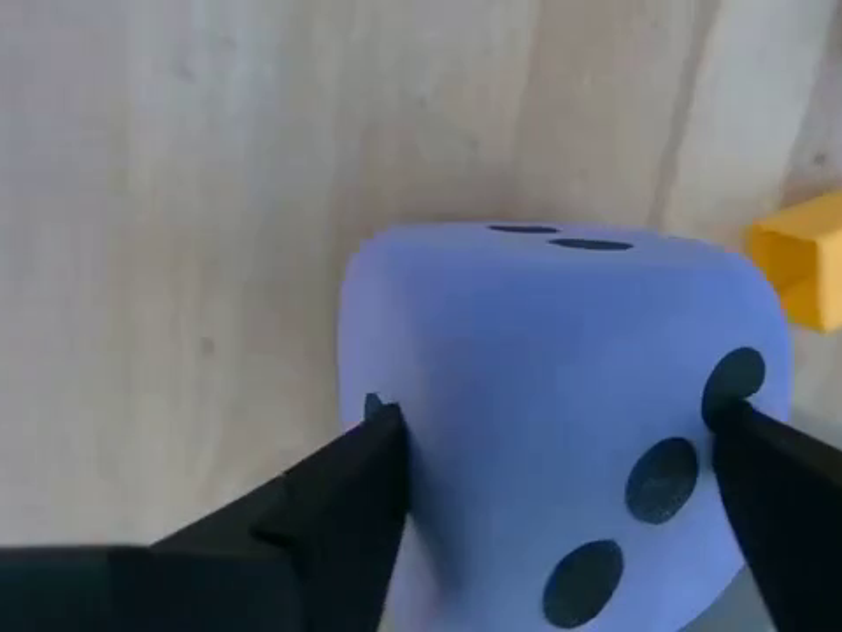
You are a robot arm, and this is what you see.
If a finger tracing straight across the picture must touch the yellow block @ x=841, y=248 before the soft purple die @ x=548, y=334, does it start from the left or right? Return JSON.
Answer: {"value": "right"}
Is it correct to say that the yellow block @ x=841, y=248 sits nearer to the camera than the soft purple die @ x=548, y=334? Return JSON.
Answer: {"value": "no"}
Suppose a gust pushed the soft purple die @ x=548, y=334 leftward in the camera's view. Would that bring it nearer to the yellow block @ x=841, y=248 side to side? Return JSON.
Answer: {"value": "no"}
